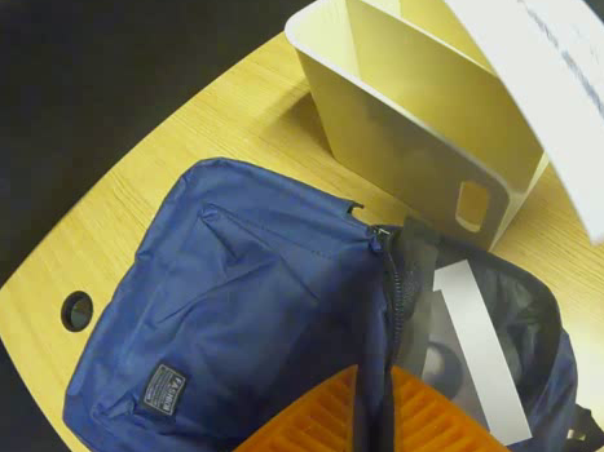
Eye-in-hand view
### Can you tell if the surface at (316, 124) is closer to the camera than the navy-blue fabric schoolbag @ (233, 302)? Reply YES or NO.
NO

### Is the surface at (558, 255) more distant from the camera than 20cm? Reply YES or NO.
YES

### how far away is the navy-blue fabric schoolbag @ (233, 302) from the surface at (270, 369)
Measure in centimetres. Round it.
7cm

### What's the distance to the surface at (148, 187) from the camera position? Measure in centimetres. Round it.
53cm

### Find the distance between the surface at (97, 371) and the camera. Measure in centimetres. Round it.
31cm

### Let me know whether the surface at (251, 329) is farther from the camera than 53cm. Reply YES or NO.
NO

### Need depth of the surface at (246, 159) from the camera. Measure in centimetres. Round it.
52cm

